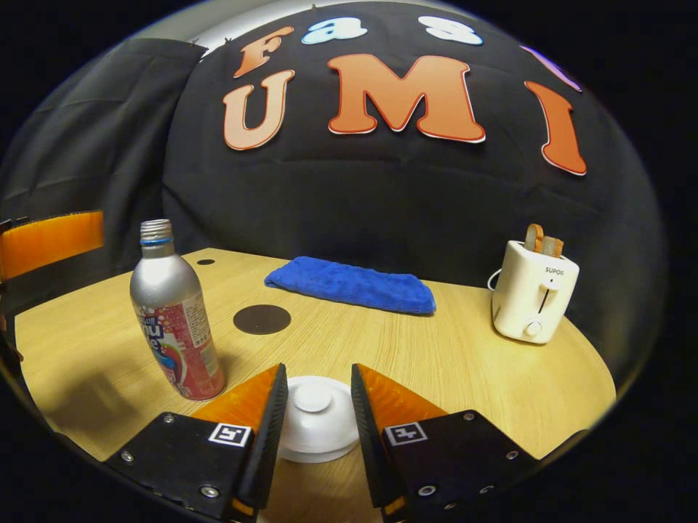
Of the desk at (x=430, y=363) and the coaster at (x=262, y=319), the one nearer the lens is the desk.
